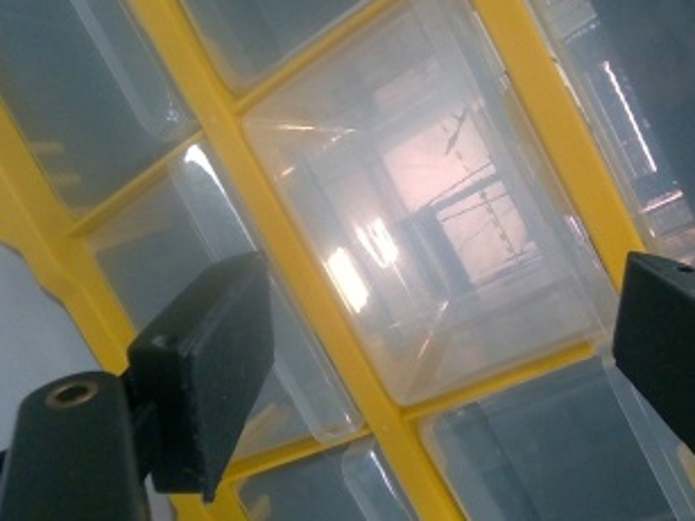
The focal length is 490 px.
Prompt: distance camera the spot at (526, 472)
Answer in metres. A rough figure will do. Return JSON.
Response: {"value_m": 0.23}

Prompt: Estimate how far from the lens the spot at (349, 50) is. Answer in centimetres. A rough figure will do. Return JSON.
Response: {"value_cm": 15}

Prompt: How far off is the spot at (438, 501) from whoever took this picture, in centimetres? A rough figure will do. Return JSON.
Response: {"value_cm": 17}

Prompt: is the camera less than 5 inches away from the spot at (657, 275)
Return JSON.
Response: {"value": true}

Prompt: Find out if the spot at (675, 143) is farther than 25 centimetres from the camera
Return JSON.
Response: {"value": false}

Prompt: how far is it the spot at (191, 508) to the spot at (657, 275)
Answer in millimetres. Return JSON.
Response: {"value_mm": 206}

